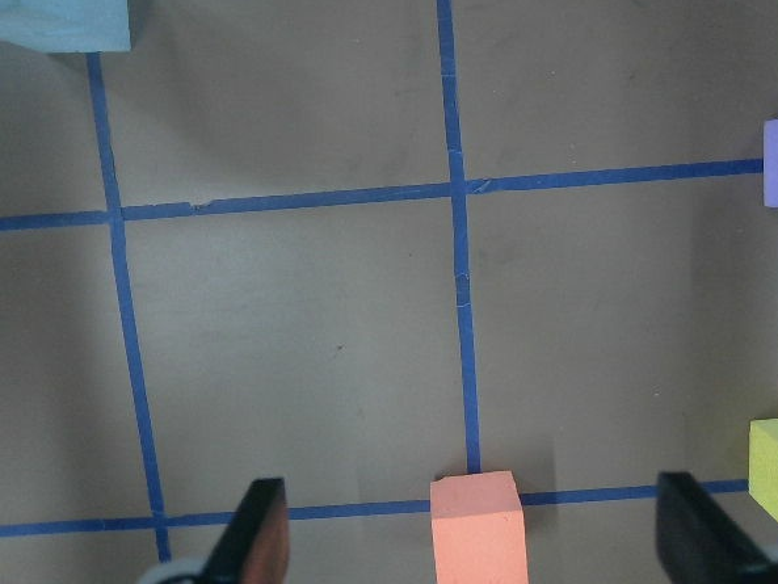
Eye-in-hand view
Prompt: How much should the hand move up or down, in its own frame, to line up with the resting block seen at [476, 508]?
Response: 5.2 inches down.

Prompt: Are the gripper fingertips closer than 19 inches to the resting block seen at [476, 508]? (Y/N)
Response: Y.

